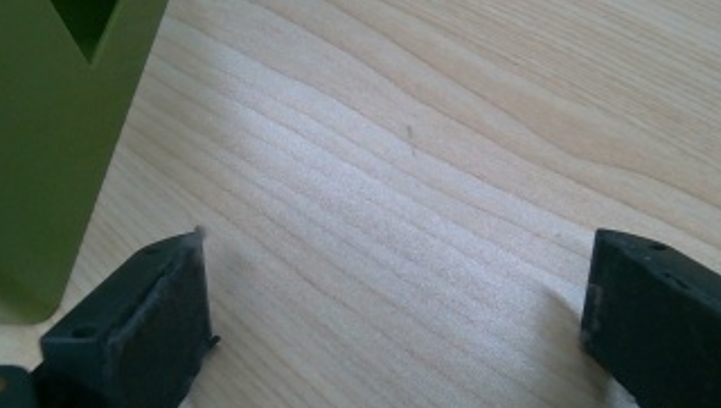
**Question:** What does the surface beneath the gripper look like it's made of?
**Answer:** It looks like light wood or a wood-effect laminate.

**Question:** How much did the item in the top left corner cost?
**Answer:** Can't tell from the photo.

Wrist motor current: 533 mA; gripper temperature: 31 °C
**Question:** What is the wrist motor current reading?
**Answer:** The wrist motor current is 533 mA.

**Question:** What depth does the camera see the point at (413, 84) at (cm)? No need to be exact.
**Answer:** It's 17 centimeters away.

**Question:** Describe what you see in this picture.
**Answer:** Two dark gripper fingers are spread apart over a pale surface with a grain pattern, with part of a green object at the upper left.

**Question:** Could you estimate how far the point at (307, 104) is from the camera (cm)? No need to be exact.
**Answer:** Roughly 17 centimeters from the viewpoint.

